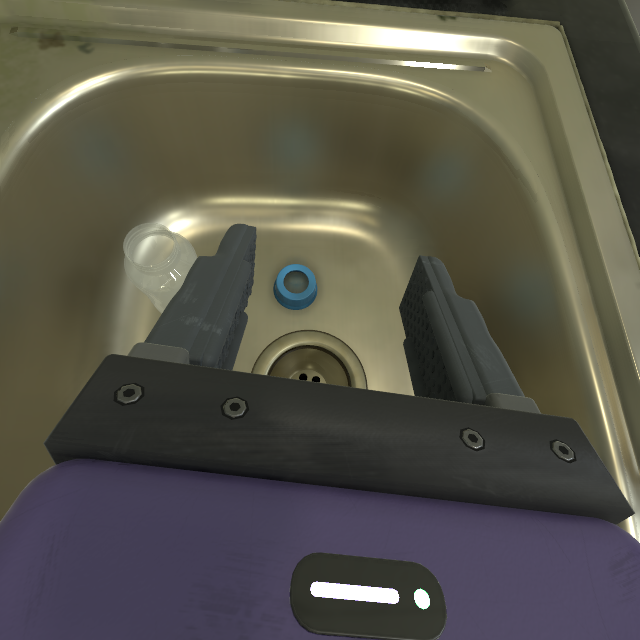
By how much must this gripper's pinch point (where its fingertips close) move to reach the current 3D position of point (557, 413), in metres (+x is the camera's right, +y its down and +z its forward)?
(0.152, 0.083, 0.082)

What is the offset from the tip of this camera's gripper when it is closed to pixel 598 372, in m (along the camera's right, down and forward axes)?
(0.165, 0.054, 0.065)

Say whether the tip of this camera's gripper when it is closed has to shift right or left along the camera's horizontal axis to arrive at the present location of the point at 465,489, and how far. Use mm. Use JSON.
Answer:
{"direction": "right", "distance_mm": 18}

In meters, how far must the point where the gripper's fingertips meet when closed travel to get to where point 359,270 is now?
0.24

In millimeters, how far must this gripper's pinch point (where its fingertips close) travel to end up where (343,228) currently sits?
262

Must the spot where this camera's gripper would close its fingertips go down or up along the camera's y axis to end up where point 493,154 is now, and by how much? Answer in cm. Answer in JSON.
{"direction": "up", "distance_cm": 10.8}

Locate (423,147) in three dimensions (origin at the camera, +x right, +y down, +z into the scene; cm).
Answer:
(9.2, -15.3, 31.4)

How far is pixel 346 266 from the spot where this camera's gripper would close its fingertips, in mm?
242

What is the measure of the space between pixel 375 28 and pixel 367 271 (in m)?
0.21

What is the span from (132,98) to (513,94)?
29.6 cm

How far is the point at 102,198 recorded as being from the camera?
302mm

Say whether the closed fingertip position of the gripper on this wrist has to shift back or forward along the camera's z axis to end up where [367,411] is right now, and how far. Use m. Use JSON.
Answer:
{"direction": "back", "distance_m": 0.086}

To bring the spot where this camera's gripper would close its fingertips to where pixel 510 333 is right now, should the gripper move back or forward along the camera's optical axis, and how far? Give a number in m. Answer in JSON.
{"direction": "forward", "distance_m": 0.126}

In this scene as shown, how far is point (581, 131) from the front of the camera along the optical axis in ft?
0.86

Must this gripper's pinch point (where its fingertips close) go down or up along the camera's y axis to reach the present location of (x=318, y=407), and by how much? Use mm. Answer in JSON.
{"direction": "down", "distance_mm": 37}

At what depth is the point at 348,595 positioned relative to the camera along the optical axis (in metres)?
0.04

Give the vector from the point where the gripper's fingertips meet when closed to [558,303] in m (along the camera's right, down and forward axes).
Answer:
(0.154, 0.011, 0.084)

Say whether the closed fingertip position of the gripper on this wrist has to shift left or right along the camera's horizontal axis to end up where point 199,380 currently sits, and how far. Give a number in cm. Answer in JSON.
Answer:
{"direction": "left", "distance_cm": 2.8}

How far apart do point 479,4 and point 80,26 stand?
0.32 metres

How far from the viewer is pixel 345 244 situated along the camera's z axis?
397mm
